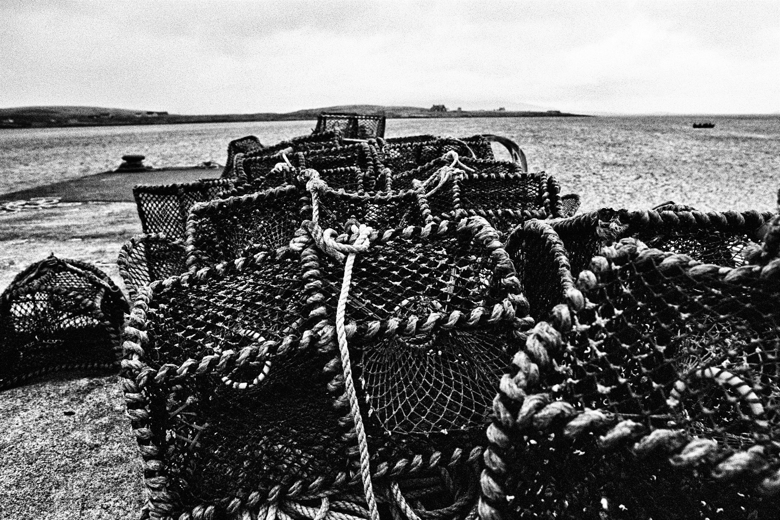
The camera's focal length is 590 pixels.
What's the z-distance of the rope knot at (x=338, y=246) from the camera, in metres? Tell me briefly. Roughly 1.18 meters from the viewpoint.
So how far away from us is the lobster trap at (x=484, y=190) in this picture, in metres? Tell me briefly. About 1.85 meters.
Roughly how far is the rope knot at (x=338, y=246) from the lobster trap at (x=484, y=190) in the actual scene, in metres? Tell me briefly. Just about 0.81 meters.
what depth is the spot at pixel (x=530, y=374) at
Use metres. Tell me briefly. Around 0.82 meters.
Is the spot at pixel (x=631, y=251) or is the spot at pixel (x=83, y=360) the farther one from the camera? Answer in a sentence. The farther one is the spot at pixel (x=83, y=360).
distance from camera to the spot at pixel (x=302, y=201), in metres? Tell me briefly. 1.69 meters.
